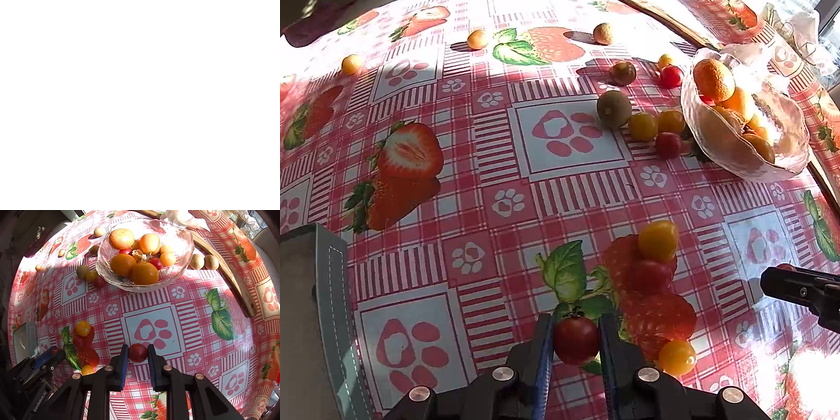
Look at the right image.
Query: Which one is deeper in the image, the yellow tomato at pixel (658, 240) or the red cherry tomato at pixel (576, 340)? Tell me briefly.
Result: That would be the yellow tomato.
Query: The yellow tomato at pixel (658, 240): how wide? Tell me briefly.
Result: Maybe 2.4 centimetres.
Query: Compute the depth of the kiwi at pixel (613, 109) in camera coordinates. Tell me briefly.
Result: 17.1 centimetres from the camera.
